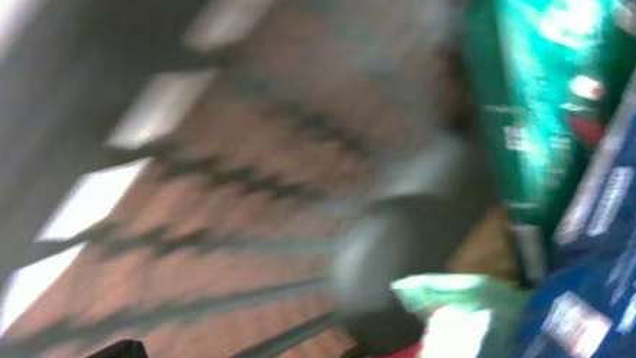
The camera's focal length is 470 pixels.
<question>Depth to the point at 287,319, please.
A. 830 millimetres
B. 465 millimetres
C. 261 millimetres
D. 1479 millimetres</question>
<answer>C</answer>
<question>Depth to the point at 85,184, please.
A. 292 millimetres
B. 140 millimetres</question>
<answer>B</answer>
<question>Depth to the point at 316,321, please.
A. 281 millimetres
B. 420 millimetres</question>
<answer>A</answer>
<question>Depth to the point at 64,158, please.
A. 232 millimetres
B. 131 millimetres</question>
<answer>B</answer>
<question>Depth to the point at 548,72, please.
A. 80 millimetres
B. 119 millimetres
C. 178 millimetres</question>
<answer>C</answer>
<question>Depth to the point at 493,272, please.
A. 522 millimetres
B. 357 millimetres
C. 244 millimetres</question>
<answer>C</answer>
